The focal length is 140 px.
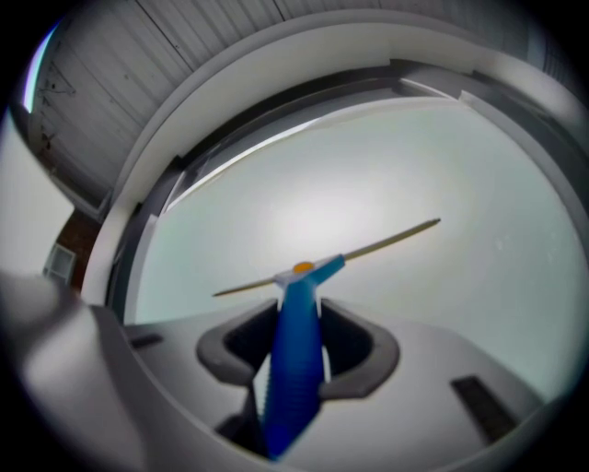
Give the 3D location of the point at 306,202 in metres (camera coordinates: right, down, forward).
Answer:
(0.017, -0.053, 0.237)

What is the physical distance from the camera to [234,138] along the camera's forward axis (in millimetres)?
741

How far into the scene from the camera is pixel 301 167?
0.940ft

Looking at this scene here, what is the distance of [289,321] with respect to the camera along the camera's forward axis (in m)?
0.091

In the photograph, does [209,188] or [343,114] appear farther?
[209,188]

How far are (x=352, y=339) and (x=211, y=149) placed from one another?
3.776 ft

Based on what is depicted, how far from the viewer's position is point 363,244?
6.76 inches

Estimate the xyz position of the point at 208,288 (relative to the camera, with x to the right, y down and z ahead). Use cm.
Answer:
(-17.7, 11.1, 23.8)

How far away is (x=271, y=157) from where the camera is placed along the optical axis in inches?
13.97

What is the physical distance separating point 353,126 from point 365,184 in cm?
21.6

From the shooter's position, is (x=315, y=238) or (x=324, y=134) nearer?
(x=315, y=238)

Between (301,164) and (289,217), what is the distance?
0.456 feet

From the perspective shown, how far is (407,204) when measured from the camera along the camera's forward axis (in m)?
0.169

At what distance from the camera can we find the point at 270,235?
0.235m

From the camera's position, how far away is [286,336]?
8.1 cm

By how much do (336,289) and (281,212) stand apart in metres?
0.159

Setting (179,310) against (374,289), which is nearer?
(374,289)
